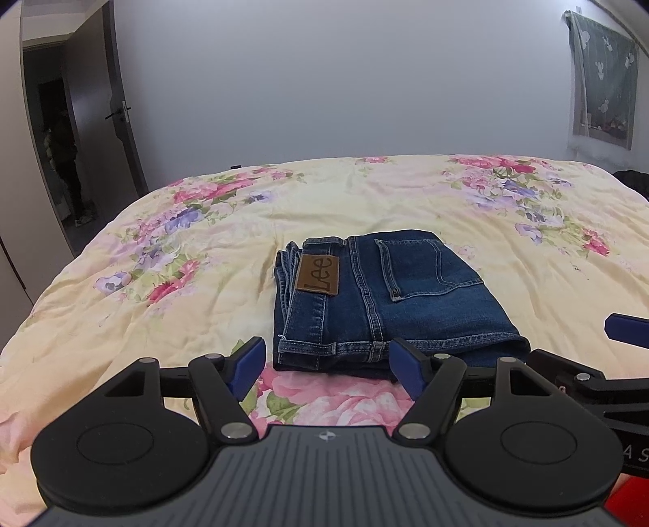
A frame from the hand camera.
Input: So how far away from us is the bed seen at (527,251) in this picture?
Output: About 43.4 cm
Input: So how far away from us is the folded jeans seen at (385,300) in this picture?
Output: About 34.0 cm
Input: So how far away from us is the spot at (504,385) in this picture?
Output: About 7.2 cm
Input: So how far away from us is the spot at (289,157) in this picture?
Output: About 195.3 cm
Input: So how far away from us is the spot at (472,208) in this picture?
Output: About 56.8 cm
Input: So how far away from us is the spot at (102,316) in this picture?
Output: About 38.8 cm
